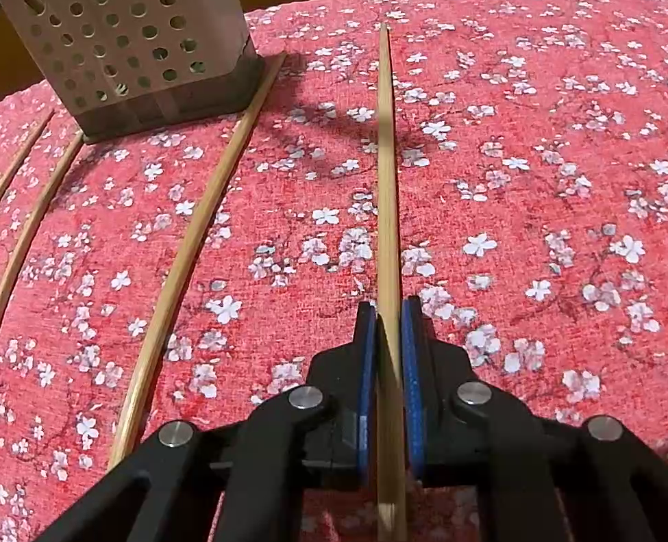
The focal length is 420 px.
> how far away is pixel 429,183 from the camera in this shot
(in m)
approximately 0.163 m
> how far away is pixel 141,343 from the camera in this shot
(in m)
approximately 0.152 m
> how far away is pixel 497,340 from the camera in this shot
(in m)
approximately 0.123 m
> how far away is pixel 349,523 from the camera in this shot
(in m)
approximately 0.105 m
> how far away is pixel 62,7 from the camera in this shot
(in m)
approximately 0.158 m
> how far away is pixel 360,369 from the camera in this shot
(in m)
approximately 0.094 m
